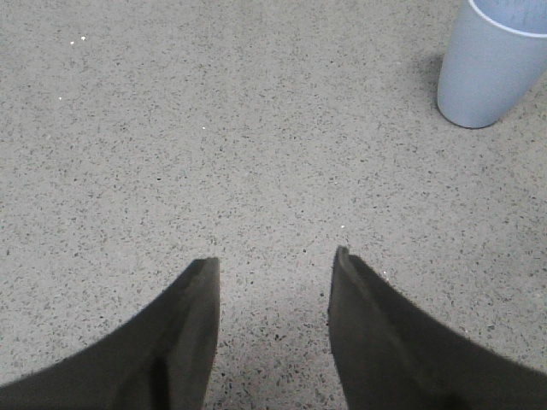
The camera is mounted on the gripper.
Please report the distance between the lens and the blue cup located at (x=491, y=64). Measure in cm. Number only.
29.1
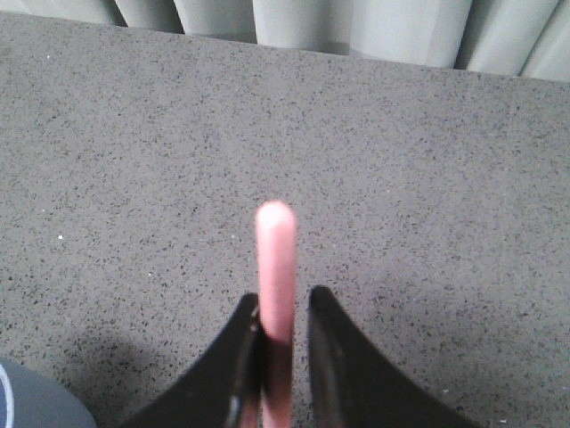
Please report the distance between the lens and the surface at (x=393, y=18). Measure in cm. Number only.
37.7
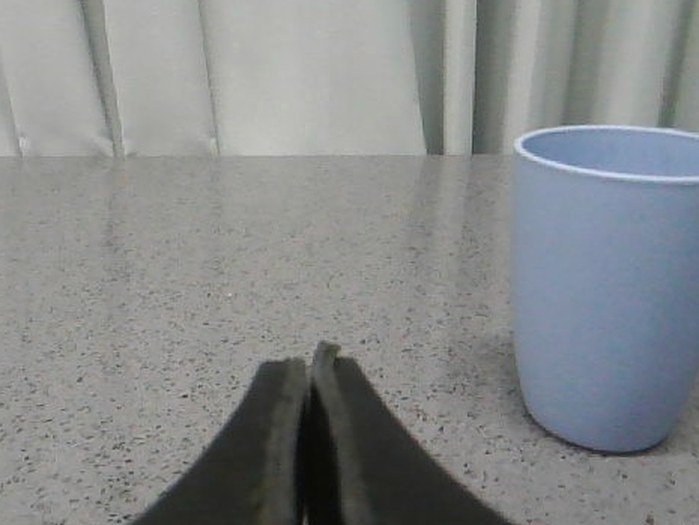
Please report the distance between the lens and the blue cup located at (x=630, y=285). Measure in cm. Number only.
24.0
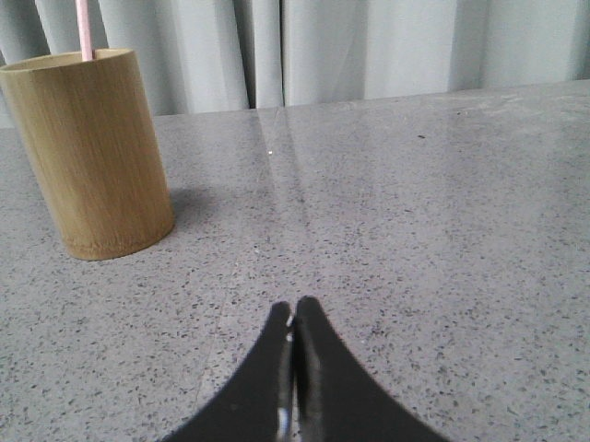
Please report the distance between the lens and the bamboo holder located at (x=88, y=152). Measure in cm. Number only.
27.7
